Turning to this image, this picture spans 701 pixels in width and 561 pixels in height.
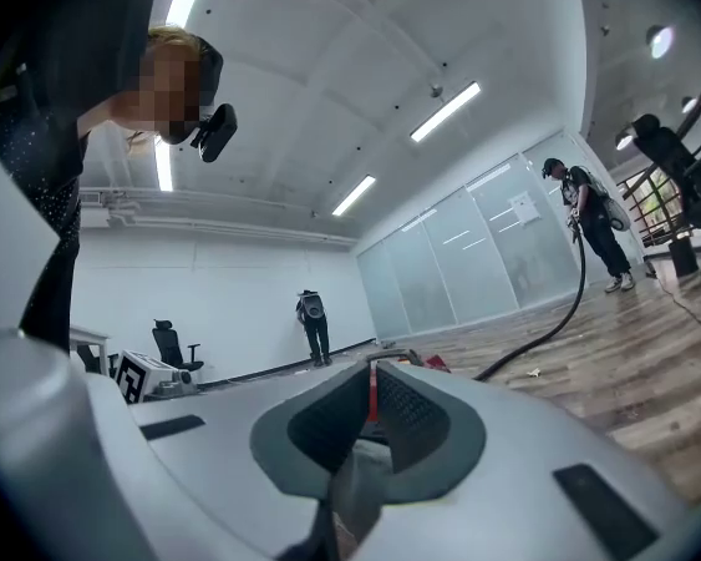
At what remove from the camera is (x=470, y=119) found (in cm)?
252.5

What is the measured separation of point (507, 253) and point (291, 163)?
4.552 m

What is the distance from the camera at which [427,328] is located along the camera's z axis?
385.0cm

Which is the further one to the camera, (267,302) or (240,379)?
(267,302)

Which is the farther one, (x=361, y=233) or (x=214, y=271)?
(x=361, y=233)

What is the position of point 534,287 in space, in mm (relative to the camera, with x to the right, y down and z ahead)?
(2944, 133, 2220)

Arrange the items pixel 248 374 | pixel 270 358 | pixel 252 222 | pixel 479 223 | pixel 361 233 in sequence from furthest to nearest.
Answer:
pixel 361 233 > pixel 252 222 > pixel 270 358 > pixel 248 374 > pixel 479 223

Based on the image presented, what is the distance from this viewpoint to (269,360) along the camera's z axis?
11.825 feet

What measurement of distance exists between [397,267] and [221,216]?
432.2cm

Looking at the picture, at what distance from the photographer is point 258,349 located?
355.7 centimetres

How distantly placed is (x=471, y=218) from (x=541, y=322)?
2238 mm

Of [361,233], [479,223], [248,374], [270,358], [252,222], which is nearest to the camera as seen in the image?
[479,223]

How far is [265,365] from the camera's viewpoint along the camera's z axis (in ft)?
11.553

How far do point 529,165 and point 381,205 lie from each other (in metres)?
3.441

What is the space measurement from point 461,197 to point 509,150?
4.244 feet

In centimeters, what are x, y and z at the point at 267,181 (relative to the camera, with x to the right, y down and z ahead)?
(-193.8, -223.1, 385.3)

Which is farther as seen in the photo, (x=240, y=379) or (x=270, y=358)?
(x=270, y=358)

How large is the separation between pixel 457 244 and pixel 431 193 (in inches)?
50.42

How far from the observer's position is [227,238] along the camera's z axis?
3.867 meters

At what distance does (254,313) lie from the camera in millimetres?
3751

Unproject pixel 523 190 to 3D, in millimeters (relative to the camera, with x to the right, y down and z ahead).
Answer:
(2851, -1510, 2191)

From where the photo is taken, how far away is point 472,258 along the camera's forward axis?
9.978 ft

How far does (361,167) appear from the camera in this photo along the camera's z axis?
12.334 ft
